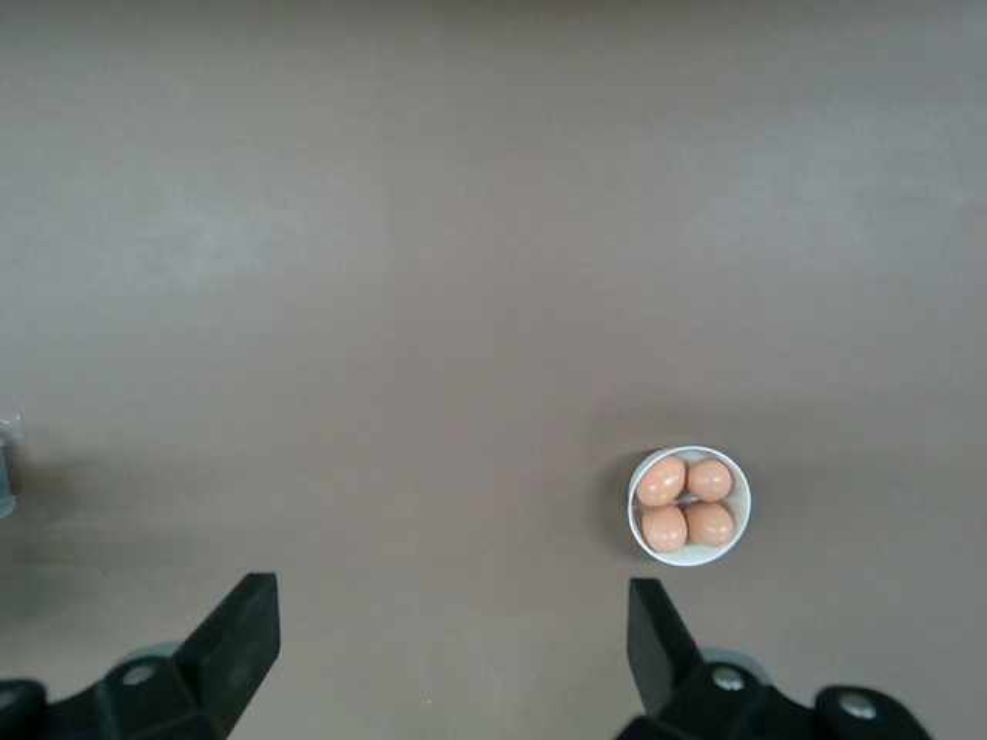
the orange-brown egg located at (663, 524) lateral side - right
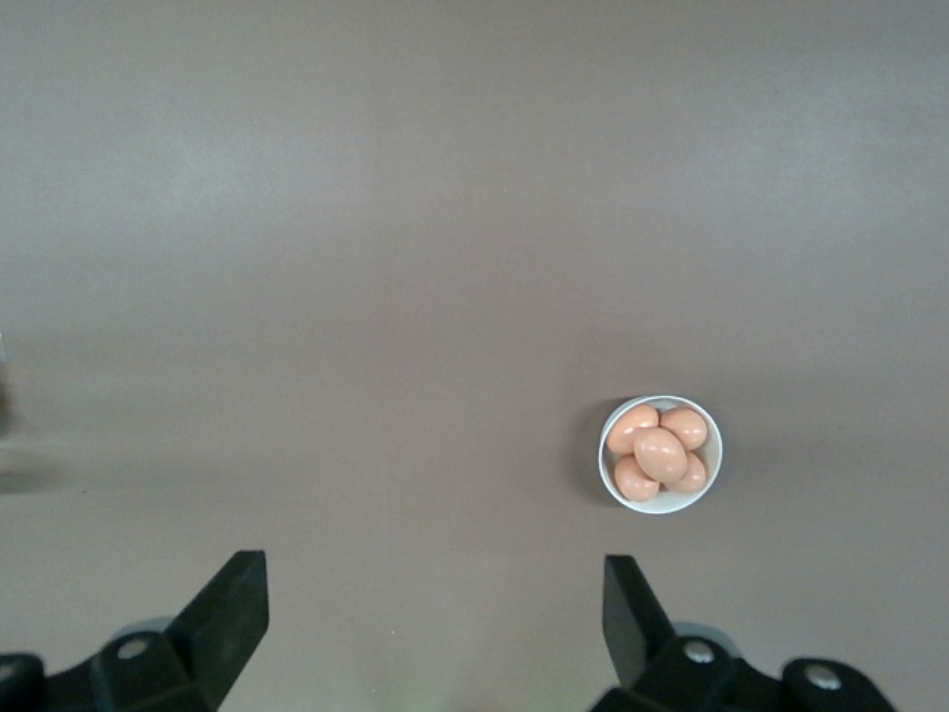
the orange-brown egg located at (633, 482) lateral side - right
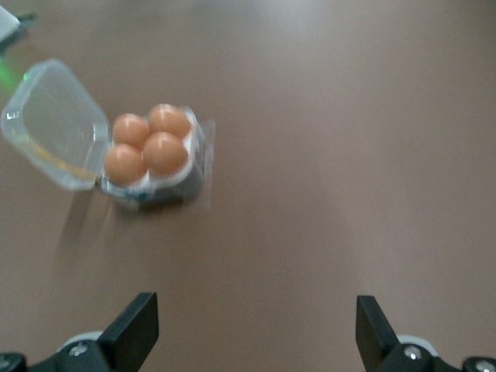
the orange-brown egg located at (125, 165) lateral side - left
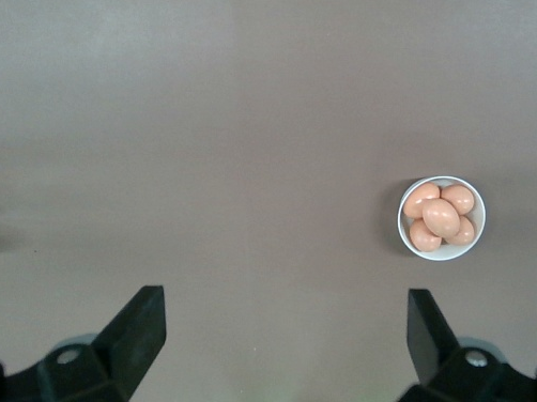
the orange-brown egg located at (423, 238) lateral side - right
